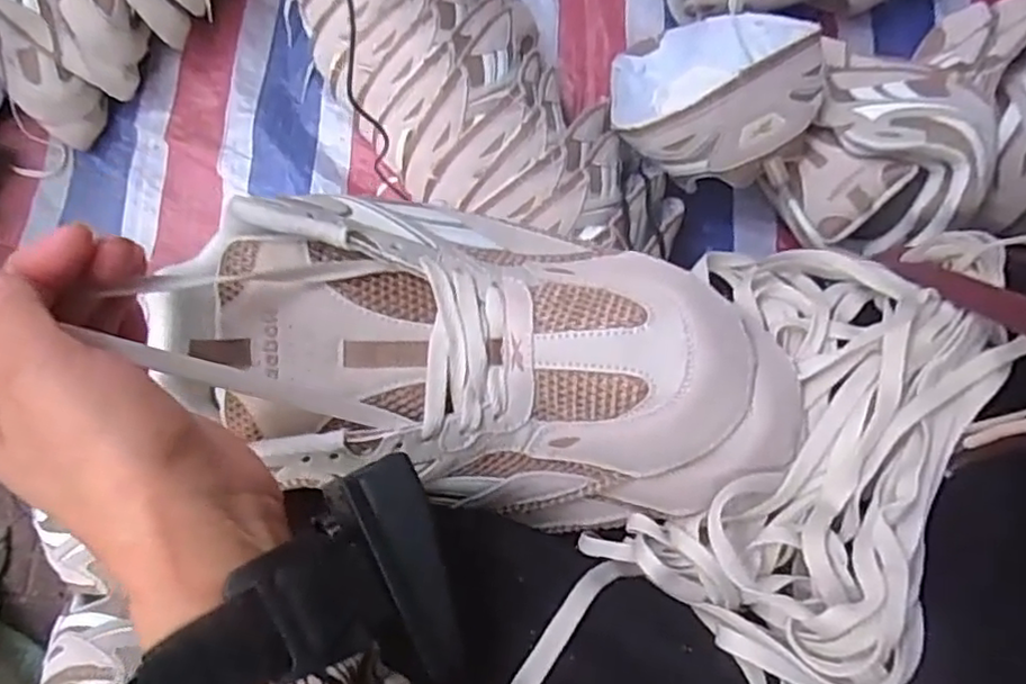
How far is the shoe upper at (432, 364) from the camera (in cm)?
29.8
